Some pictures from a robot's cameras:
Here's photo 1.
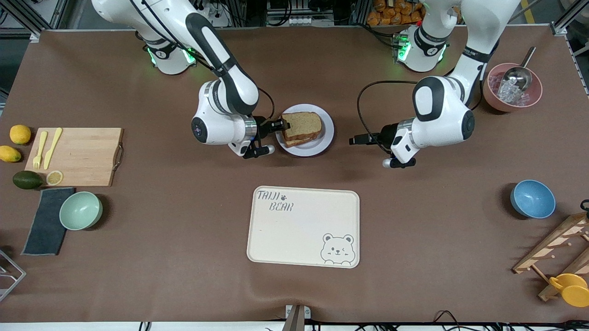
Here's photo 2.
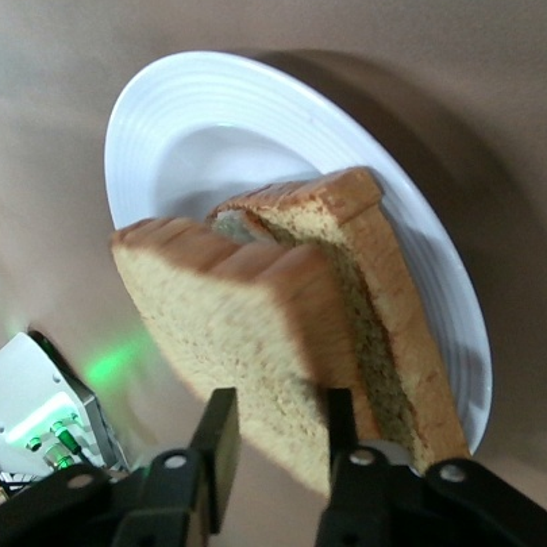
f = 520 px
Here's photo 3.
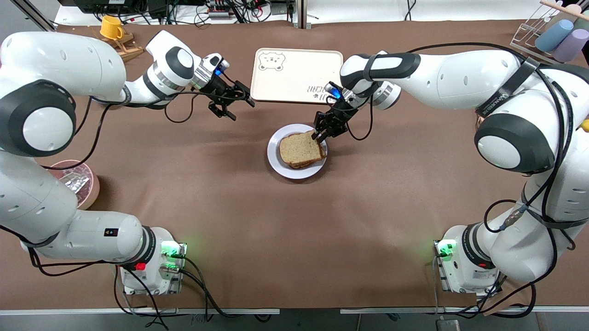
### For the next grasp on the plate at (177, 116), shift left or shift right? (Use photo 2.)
left

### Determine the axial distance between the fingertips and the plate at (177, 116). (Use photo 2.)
7.1 centimetres

